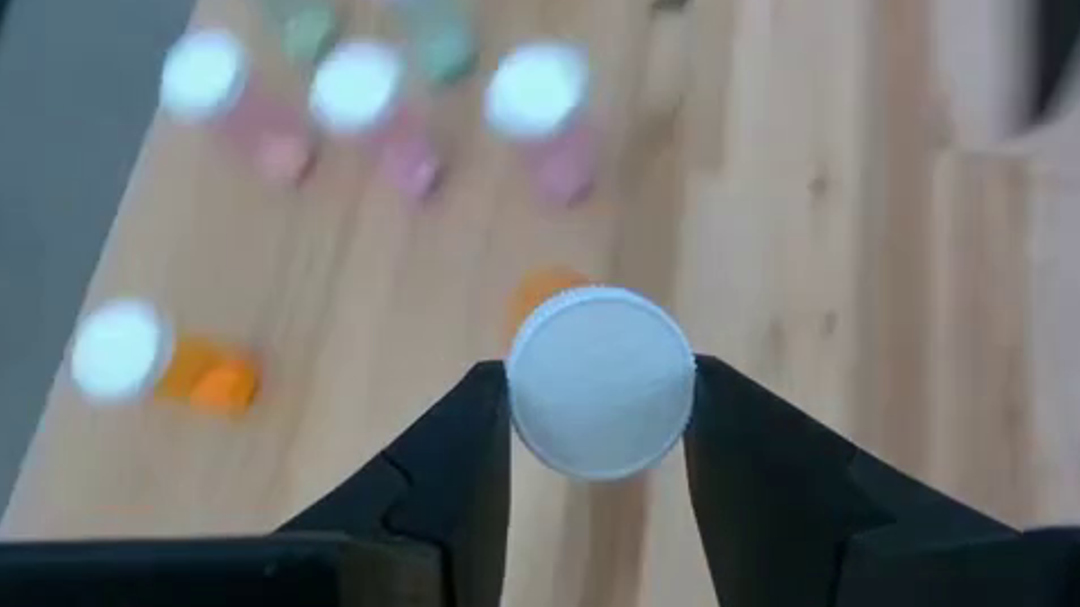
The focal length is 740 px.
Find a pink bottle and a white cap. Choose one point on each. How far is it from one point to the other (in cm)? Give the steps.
Pink bottle: at (211, 93), depth: about 22.7 cm
White cap: at (598, 361), depth: about 9.9 cm
Difference in the image plane: about 12.6 cm
Depth difference = 22.7 - 9.9 = 12.8 cm
Distance = sqrt(difference in the image plane^2 + depth difference^2) = sqrt(12.6^2 + 12.8^2) = 18.0 cm
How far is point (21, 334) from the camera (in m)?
1.399
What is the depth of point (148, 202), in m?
0.290
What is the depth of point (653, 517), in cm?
36.0
